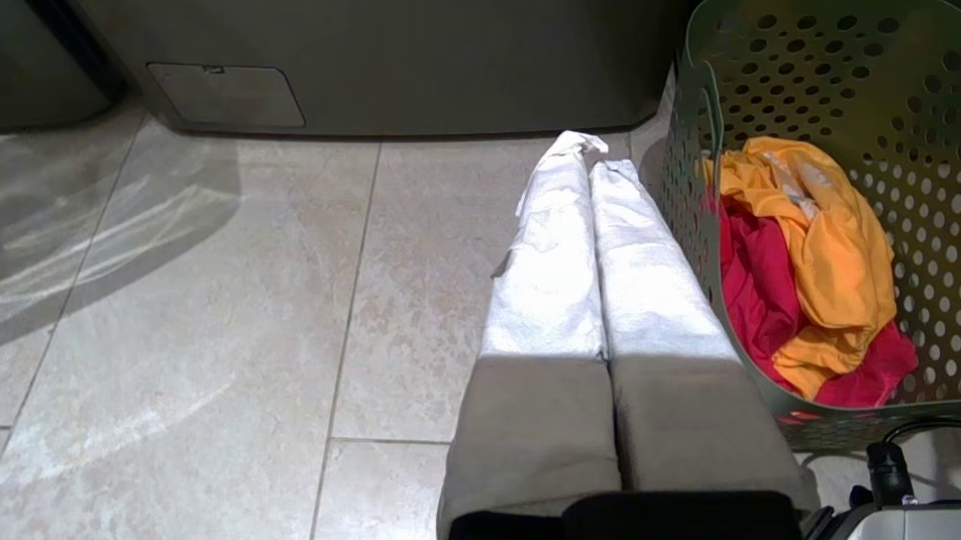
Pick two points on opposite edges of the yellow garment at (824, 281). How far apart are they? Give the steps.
Actual span: about 26.8 cm
Opposite edges: (780, 139), (852, 370)
Apparent span = sqrt((852 - 780)^2 + (370 - 139)^2) = 242 px
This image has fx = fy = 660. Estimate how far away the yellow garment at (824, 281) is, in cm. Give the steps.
Distance from the camera = focal length * actual span / apparent span = 660 * 26.8 / 242 = 73.1 cm
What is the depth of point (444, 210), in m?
0.832
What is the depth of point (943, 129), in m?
0.624
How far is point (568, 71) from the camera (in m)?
0.777
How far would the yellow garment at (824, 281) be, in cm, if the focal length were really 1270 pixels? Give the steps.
Distance from the camera = focal length * actual span / apparent span = 1270 * 26.8 / 242 = 140.6 cm
